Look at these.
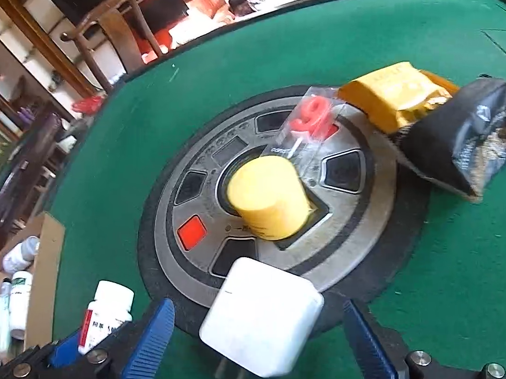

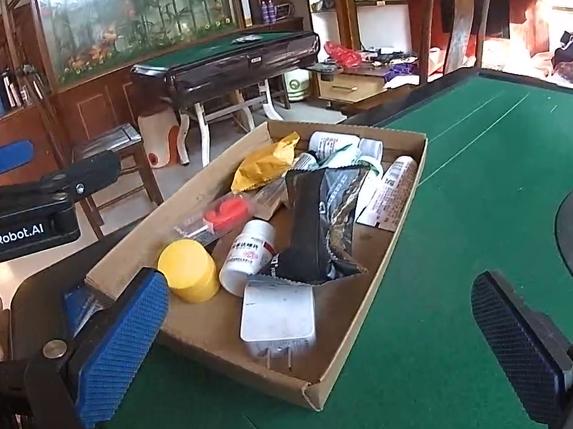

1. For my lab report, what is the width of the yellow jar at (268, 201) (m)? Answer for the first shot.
0.039
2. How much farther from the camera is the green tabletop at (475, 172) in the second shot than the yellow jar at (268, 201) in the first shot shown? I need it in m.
0.208
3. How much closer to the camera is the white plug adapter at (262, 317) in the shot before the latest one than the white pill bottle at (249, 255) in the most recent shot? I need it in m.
0.108
